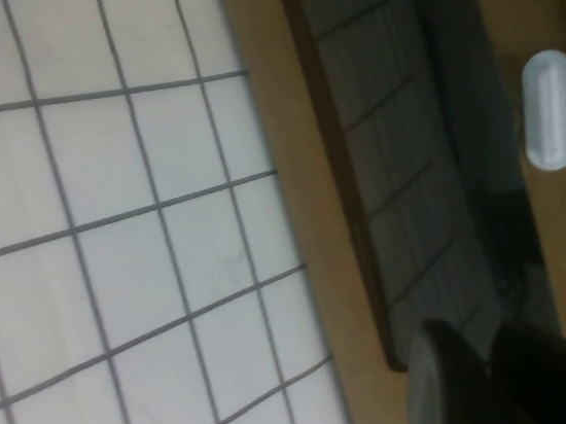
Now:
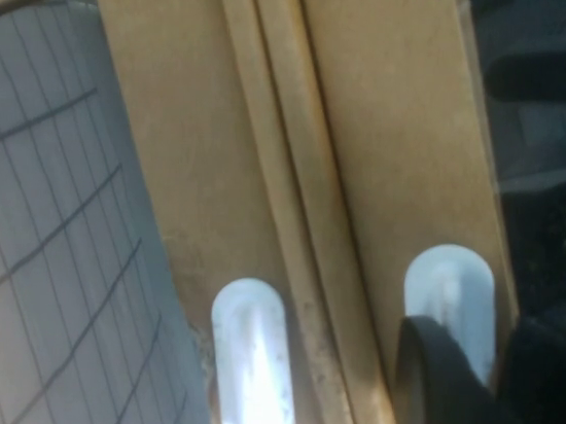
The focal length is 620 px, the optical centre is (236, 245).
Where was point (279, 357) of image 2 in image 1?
out of view
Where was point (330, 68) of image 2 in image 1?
out of view
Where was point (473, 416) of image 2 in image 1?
on the gripper
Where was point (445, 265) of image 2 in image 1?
out of view
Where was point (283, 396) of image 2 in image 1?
out of view
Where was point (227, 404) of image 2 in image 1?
[532, 136]
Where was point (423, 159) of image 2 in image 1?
out of view
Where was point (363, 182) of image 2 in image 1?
out of view
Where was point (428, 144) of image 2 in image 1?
out of view
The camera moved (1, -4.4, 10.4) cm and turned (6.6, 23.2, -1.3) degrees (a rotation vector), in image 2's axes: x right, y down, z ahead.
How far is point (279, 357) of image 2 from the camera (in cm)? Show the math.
Match in image 1: out of view, so can't triangulate
Depth ≈ 13.2 cm
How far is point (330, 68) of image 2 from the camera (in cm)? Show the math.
Match in image 1: out of view, so can't triangulate
Depth ≈ 11.8 cm
